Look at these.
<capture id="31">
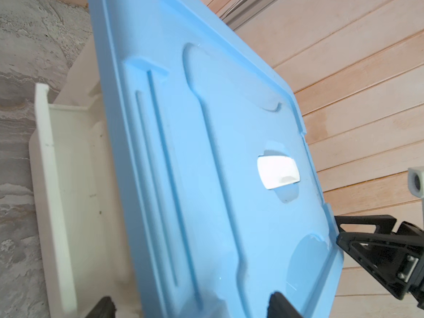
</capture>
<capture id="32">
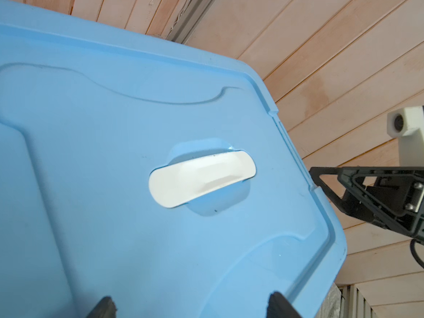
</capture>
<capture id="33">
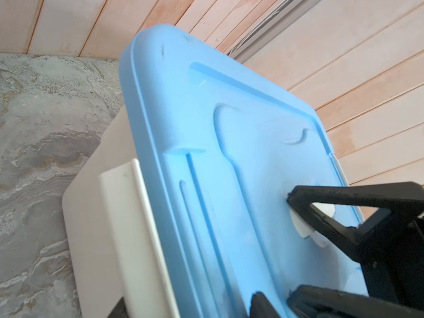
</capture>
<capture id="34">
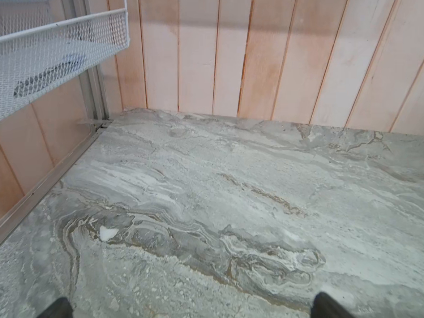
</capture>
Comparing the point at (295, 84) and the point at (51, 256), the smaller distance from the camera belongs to the point at (51, 256).
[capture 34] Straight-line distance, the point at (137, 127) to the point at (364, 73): 16 inches.
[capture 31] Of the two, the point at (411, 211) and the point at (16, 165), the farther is the point at (411, 211).
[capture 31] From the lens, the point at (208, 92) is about 6 inches away.
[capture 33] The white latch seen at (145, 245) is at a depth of 3 inches.
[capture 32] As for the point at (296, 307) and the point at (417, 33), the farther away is the point at (417, 33).
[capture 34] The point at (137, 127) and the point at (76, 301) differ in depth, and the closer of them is the point at (76, 301).
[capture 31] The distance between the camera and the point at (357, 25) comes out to 21 inches.
